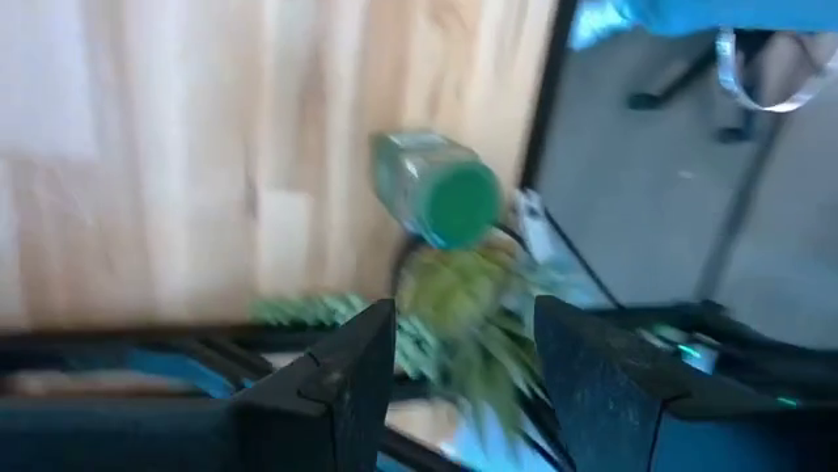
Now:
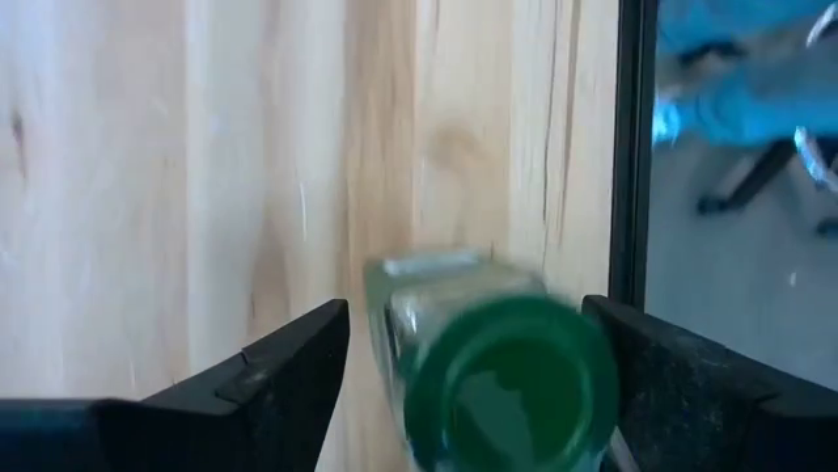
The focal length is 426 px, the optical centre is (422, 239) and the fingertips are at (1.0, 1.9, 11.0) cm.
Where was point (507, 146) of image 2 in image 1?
[480, 17]
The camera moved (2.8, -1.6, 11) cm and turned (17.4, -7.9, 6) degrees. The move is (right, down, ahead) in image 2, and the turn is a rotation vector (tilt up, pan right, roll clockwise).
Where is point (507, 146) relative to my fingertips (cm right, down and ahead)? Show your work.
Same point in image 1: (480, 17)
Lens distortion: small, but the shift is too small to rely on once the turn is undone
Depth ≈ 18.7 cm
Right of the camera = (x − centre x) × depth / focal length = (507 − 422) × 18.7 / 426 = 3.7 cm
Down from the camera = (y − centre y) × depth / focal length = (146 − 239) × 18.7 / 426 = -4.1 cm
From the fingertips = (right, down, depth) − fingertips = (3.7, -4.1, 18.7) − (1.0, 1.9, 11.0) = (2.7, -6.0, 7.7) cm
If I closed now, would that point be between the fingertips? no
